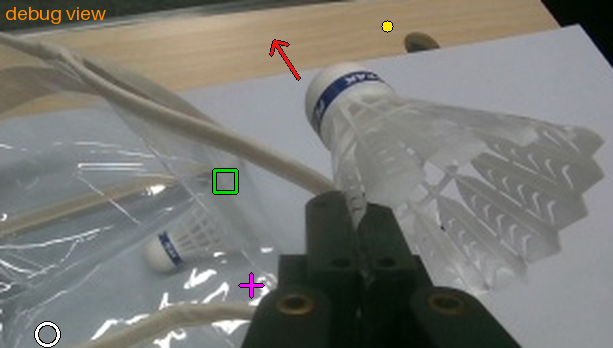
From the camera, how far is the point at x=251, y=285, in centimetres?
Somewhere near 34.6 cm.

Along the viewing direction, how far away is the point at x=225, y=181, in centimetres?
Its depth is about 37.9 cm.

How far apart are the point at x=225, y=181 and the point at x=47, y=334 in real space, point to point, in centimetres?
About 16.8 cm, straight-line.

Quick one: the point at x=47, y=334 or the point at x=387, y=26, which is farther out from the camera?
That would be the point at x=387, y=26.

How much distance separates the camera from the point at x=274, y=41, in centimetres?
Approximately 49.6 cm.

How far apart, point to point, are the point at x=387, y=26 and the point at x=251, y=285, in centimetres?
approx 36.4 cm

